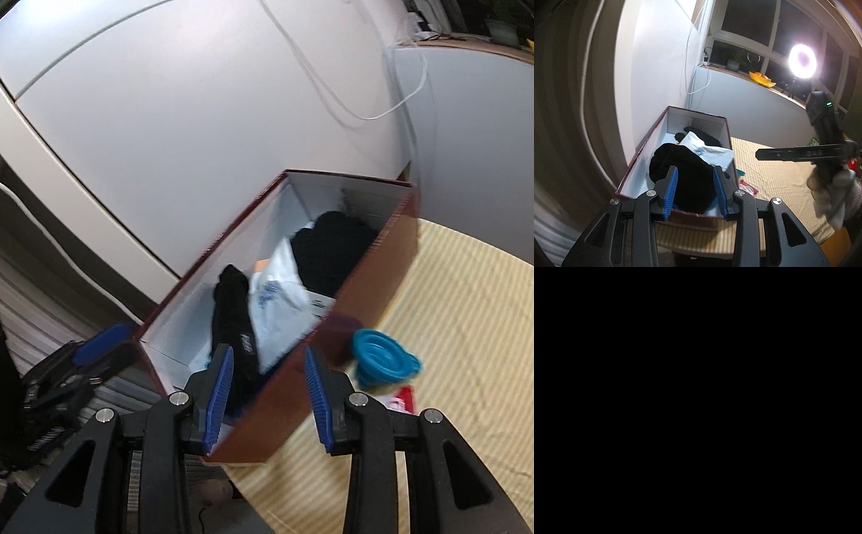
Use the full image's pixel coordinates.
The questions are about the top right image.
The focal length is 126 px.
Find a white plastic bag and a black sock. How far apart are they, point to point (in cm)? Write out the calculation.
White plastic bag: at (708, 152), depth ≈ 24.9 cm
Black sock: at (686, 170), depth ≈ 21.7 cm
Offset across the image ≈ 5.2 cm
Depth offset = 24.9 - 21.7 = 3.2 cm
Total distance = sqrt(offset across the image^2 + depth offset^2) = sqrt(5.2^2 + 3.2^2) = 6.1 cm
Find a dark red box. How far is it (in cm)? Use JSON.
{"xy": [642, 149], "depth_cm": 22.0}
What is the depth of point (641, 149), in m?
0.216
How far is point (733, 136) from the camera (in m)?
0.878
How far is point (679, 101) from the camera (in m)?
0.505
